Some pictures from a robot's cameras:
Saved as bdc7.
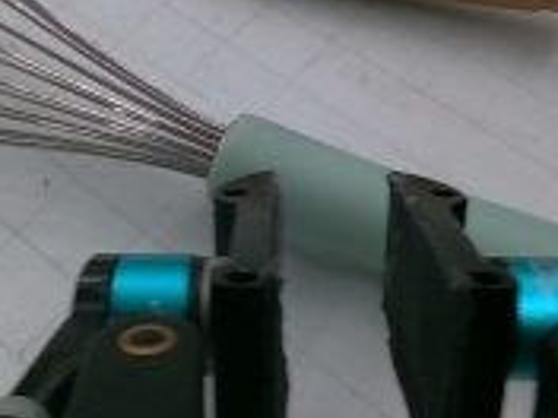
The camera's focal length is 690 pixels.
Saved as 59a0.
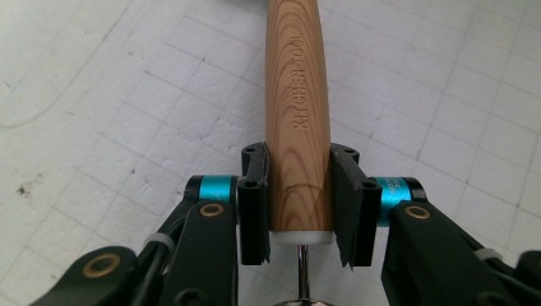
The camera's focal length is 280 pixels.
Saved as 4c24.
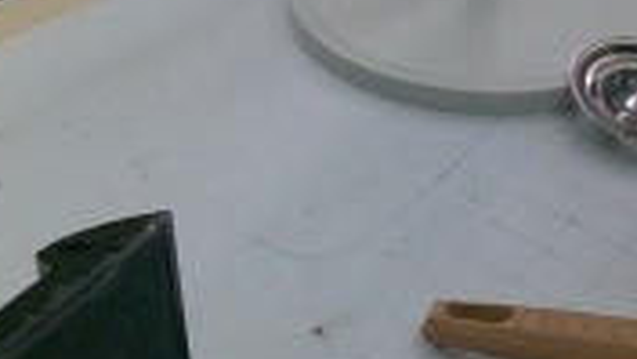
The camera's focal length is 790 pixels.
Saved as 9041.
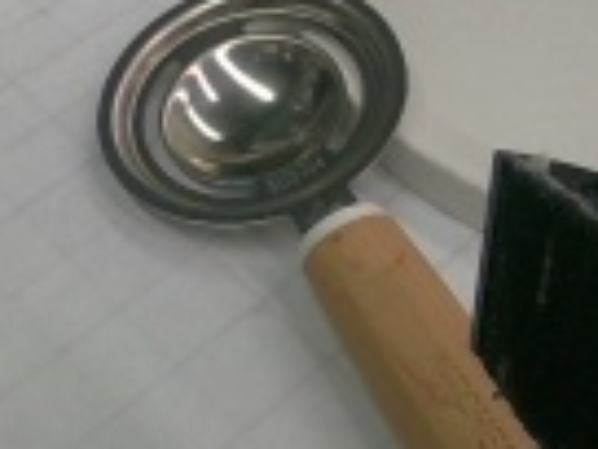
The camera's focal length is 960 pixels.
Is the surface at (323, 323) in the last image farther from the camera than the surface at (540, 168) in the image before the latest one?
No
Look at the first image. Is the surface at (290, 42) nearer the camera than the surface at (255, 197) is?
No
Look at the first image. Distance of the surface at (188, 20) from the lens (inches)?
7.9 in
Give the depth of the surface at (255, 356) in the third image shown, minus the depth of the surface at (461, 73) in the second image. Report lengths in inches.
4.9 in
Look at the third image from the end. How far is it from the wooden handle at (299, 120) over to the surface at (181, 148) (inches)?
2.9 in
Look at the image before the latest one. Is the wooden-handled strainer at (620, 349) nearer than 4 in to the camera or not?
No
